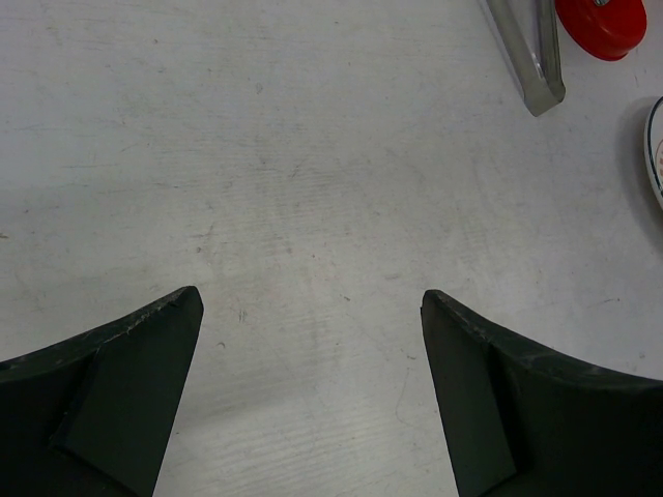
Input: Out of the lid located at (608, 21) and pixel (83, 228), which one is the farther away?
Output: The lid located at (608, 21).
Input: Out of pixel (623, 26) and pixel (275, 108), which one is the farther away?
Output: Pixel (623, 26).
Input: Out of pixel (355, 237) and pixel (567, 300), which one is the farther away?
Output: Pixel (567, 300).
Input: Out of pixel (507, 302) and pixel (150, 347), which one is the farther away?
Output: Pixel (507, 302).
